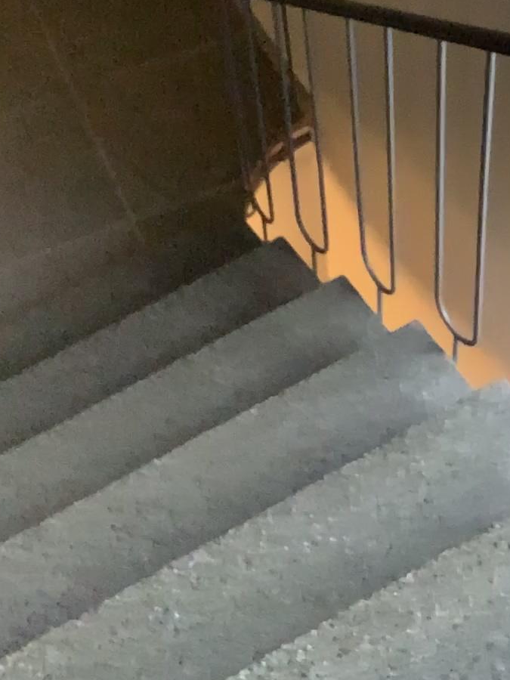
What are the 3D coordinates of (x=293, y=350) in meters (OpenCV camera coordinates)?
(0.09, 0.02, 2.90)

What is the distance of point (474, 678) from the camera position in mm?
1930

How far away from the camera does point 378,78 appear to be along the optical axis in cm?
271

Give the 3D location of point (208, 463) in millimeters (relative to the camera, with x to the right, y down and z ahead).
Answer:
(-96, 256, 2612)

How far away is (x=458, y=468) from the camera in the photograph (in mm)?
2307

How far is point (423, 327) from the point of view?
8.96 ft

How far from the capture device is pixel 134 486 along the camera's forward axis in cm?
260

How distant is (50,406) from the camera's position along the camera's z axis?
310 cm

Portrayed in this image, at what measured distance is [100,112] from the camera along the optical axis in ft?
13.6

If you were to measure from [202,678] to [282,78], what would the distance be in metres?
1.46

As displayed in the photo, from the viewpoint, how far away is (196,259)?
3584 mm

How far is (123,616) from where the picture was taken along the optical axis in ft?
7.44

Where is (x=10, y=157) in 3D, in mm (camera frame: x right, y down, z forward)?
(-815, -608, 4058)
